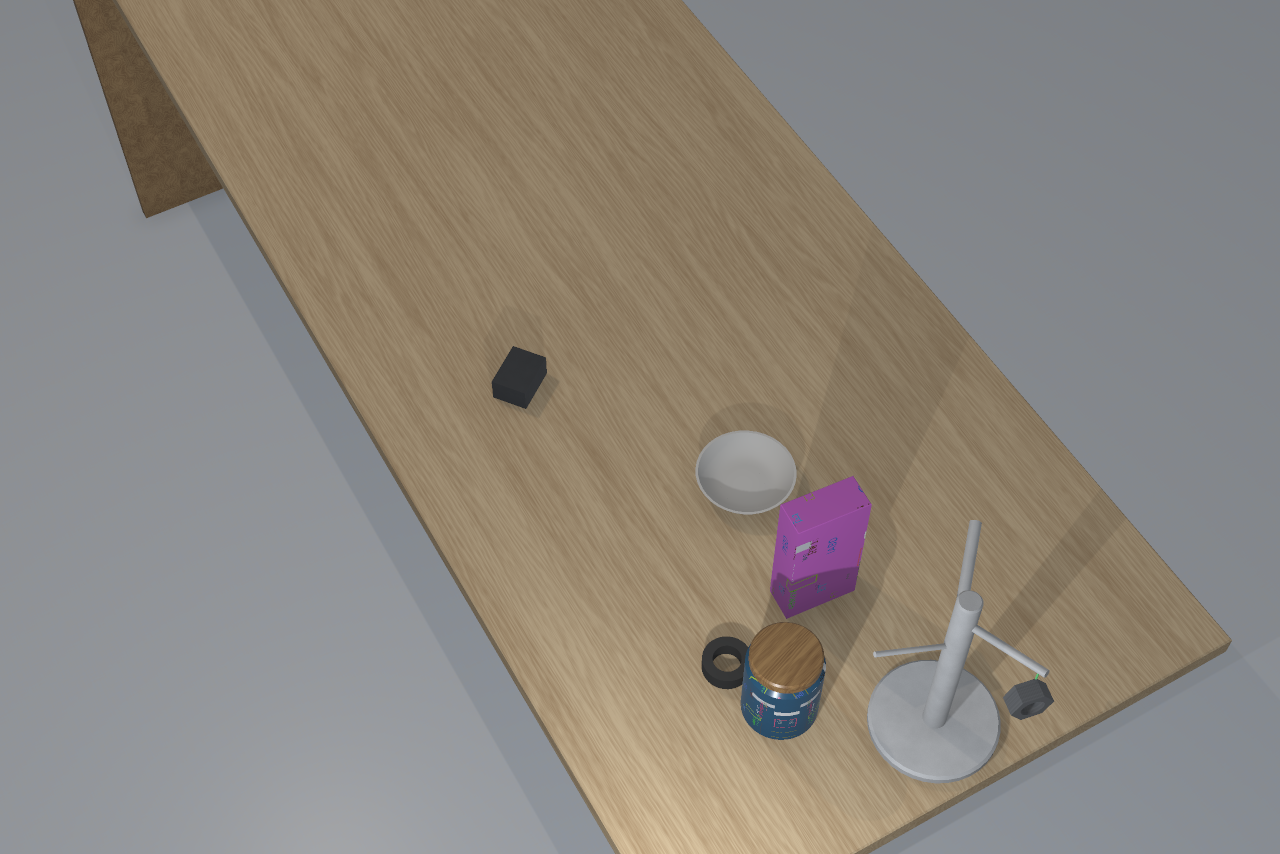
- how wide the jar at pixel (783, 680) is? Answer in feet. Number only.
= 0.3
- Measure the straight-line distance from the box at pixel (819, 546) to the nut at pixel (1028, 699). Answer in feet. Number only.
= 1.0
- Estimate the real-world distance between the jar at pixel (783, 680) and the block at pixel (519, 377). Answer in feet. Number only.
= 1.8
- the block at pixel (519, 377) or the nut at pixel (1028, 699) nearer to camera
= nut
- Depth reading at the box at pixel (819, 546)? Answer in feet. Number only.
= 6.3
